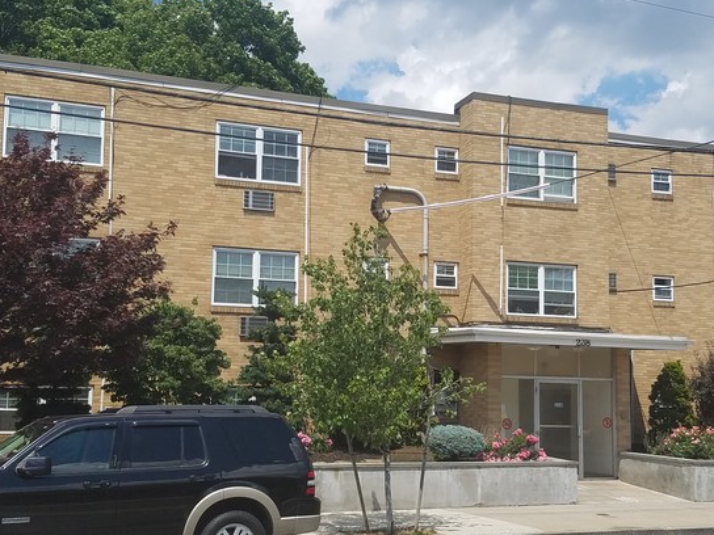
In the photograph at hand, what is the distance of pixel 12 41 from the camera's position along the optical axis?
48149 mm

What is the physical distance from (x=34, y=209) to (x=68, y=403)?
466 centimetres

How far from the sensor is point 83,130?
77.7 ft

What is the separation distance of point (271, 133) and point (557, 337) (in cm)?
761

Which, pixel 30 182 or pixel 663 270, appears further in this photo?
pixel 663 270

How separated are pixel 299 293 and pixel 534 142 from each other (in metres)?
6.46

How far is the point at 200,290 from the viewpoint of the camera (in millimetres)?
23970

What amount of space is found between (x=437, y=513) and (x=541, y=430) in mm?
7163

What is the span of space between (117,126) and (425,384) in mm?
10047

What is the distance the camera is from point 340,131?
2548 cm

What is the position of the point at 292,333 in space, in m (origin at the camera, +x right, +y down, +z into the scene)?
(-1.21, 1.24, 21.45)

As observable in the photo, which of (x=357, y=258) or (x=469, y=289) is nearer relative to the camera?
(x=357, y=258)

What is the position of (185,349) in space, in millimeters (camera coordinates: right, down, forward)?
(-3000, 1443, 20325)

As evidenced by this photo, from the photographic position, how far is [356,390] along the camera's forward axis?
15.5 meters

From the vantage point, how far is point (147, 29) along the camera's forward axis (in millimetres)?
50756

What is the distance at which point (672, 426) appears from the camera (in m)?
26.2

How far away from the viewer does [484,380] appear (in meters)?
24.4

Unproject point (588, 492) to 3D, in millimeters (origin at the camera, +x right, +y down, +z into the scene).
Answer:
(4749, 4621, 23079)

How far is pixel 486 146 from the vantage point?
25713 millimetres

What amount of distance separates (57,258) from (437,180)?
452 inches

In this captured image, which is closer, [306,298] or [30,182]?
[30,182]
